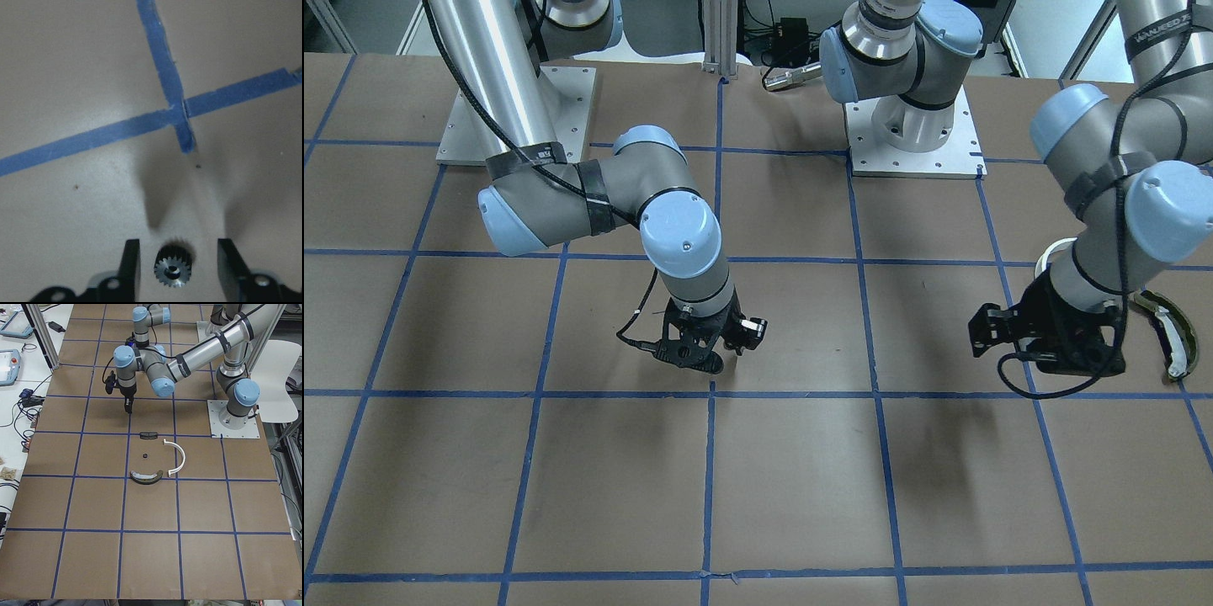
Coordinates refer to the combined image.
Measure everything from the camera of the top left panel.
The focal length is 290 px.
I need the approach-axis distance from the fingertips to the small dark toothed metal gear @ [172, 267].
Still 0.010 m.
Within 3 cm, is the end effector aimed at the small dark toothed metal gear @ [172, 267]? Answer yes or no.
yes
